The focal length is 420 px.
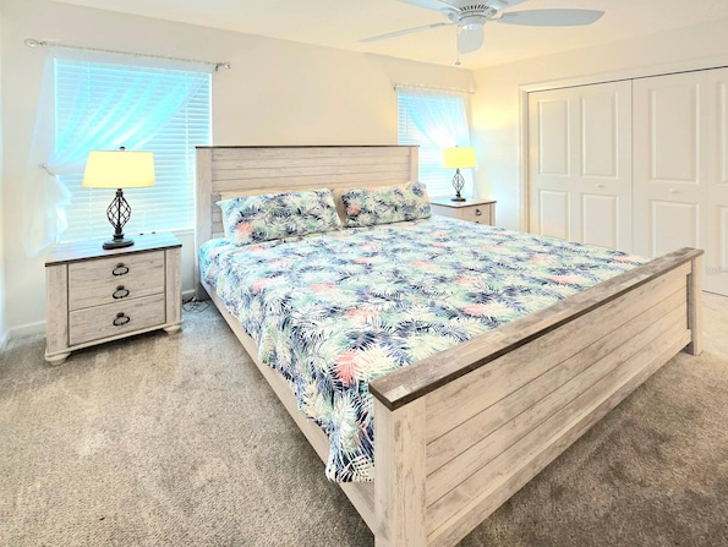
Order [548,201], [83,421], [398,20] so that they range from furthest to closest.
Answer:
[548,201] → [398,20] → [83,421]

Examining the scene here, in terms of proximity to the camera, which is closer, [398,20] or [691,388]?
[691,388]

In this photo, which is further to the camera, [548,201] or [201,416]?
[548,201]

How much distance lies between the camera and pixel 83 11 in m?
2.86

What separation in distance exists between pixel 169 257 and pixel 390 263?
5.05 ft

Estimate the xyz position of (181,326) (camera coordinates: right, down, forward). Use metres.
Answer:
(-1.32, 0.38, 3.06)

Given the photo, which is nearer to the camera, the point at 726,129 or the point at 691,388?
the point at 691,388

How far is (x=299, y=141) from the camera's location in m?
3.85

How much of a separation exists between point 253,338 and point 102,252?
1293mm

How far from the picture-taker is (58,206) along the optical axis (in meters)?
2.88

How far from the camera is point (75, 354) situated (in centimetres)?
264

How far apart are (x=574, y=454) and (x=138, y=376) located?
7.37 feet

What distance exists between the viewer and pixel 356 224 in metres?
3.54

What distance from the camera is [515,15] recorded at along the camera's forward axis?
2221 mm

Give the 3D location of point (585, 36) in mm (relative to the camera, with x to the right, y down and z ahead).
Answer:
(1965, -2108, 3779)

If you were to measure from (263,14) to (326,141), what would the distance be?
4.01 feet

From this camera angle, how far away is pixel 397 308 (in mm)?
1699

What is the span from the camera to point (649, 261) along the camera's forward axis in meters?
2.33

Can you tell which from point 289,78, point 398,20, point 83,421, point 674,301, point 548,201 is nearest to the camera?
point 83,421

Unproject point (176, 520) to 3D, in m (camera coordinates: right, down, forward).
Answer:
(-0.64, 0.84, 1.45)

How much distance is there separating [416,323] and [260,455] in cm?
88

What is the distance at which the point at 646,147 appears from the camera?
154 inches

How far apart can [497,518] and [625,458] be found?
2.17 ft
